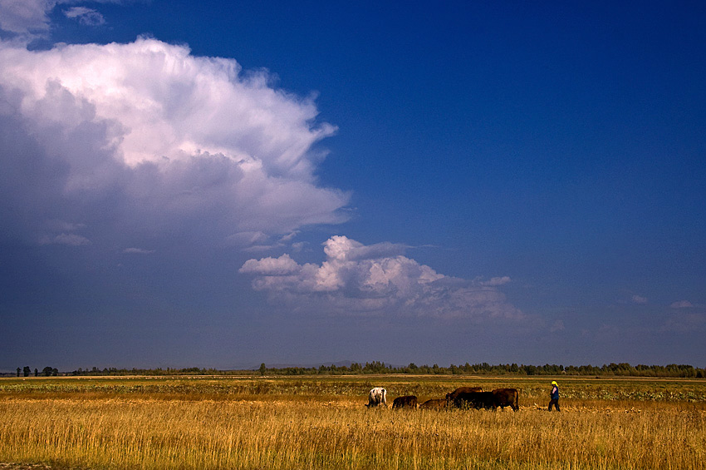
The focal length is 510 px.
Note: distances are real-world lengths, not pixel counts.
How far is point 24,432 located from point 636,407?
34.8 metres

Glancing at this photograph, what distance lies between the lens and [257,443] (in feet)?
44.7

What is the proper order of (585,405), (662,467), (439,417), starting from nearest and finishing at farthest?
(662,467)
(439,417)
(585,405)

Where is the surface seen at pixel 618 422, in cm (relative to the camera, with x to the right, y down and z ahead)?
(924, 651, 1769)

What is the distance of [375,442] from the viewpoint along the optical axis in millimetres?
14070

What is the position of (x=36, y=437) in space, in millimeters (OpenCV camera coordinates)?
(-9543, 6103, 15297)

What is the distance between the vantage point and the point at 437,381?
76062 millimetres

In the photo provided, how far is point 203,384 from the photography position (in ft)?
213

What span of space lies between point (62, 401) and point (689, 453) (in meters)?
37.4

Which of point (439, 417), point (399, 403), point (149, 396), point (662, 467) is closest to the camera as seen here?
point (662, 467)

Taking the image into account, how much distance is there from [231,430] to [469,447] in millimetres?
6778

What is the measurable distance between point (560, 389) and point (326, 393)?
27631mm

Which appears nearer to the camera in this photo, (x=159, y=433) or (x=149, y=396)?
(x=159, y=433)

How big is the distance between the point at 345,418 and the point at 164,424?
21.1 ft

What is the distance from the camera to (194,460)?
41.5ft

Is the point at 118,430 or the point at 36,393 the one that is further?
the point at 36,393

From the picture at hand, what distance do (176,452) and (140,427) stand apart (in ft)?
11.2

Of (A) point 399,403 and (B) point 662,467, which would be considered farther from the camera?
(A) point 399,403

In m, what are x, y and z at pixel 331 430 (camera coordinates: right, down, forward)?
(-0.64, 5.94, 15.45)

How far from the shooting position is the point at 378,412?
70.5ft

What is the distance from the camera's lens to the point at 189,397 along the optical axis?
135ft

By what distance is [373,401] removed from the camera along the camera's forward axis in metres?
30.5

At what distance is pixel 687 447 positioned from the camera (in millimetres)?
13594
